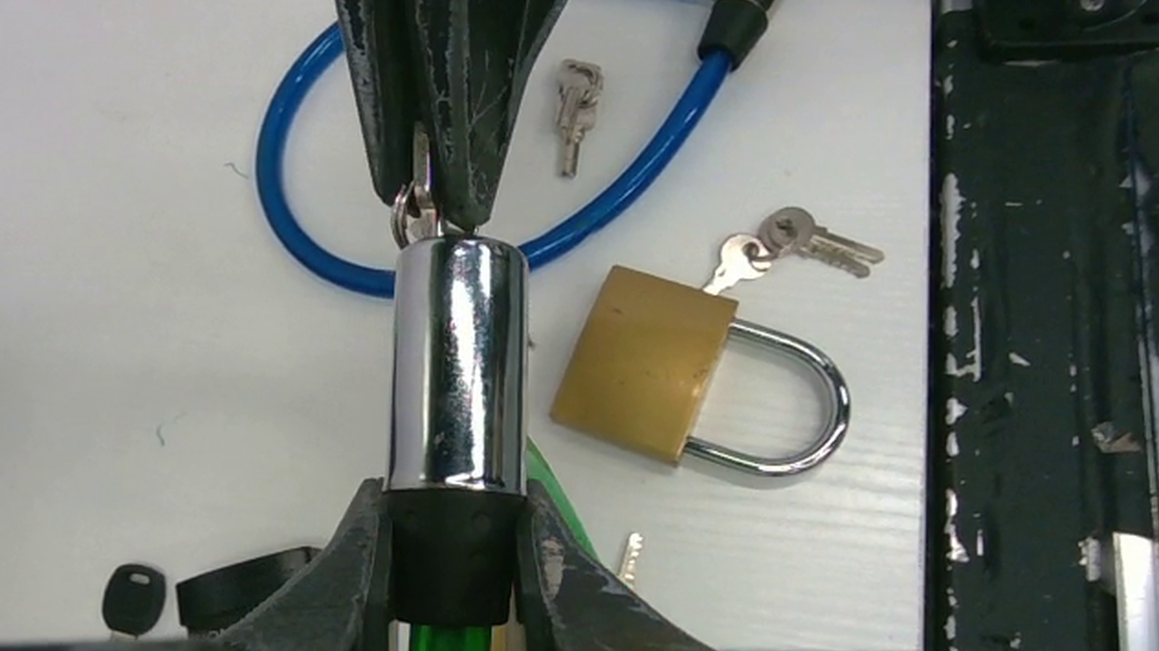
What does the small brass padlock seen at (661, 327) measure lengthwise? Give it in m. It's 0.099m long.
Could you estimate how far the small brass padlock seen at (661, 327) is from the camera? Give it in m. The depth is 0.295m.
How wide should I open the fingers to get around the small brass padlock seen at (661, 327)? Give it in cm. Somewhere near 5.5cm.
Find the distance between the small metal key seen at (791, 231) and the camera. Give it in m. Roughly 0.310m from the viewpoint.
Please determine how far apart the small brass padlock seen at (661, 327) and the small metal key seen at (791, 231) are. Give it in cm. I get 6.9cm.
